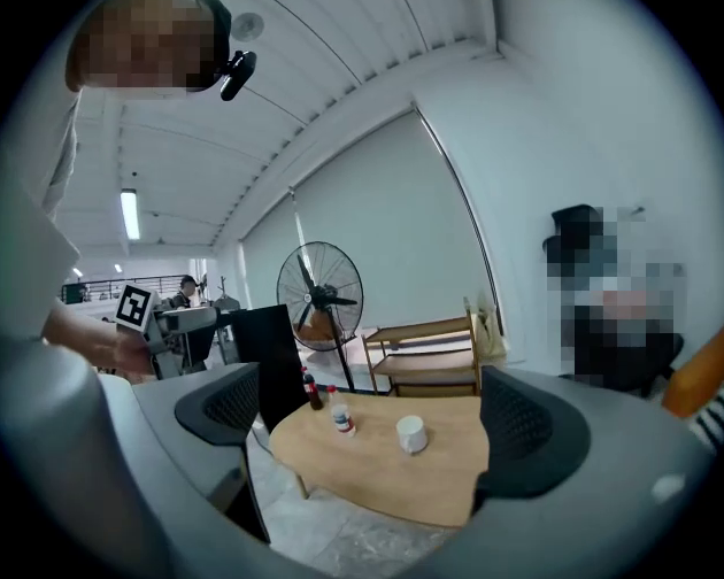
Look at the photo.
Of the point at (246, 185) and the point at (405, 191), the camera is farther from the point at (246, 185).
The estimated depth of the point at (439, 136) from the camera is 0.99m.
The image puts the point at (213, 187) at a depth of 1.82m.
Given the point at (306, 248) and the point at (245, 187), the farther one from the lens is the point at (245, 187).
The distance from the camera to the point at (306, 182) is 1.93m.
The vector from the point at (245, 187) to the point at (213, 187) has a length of 0.47m.
